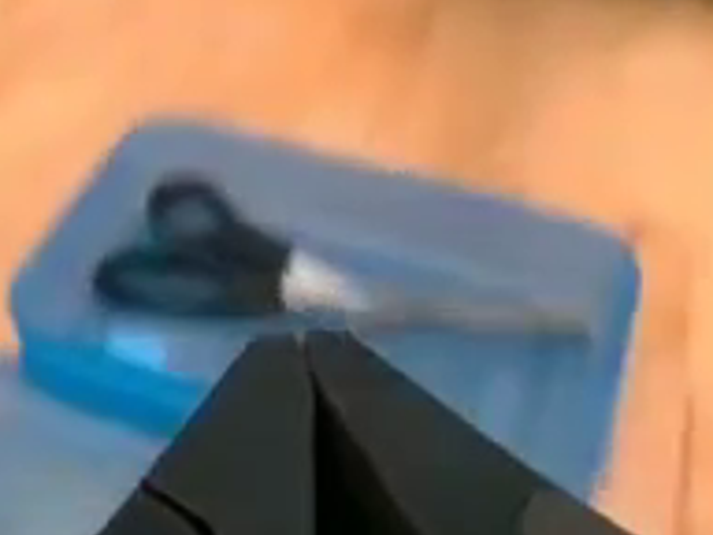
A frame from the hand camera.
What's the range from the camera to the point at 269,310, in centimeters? 48.1cm.
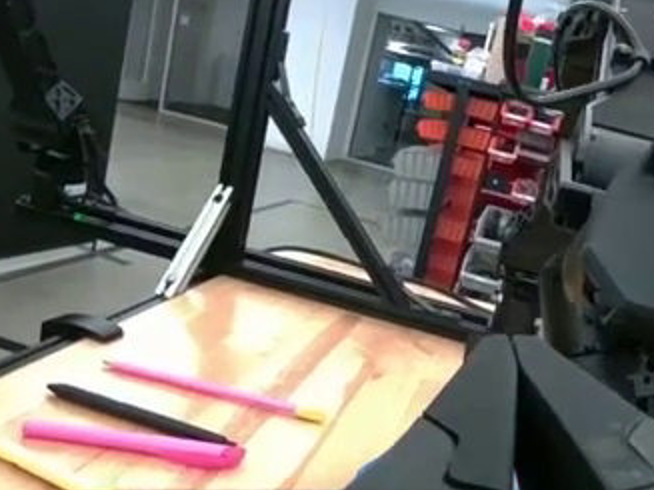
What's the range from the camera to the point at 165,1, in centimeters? 506.3cm.
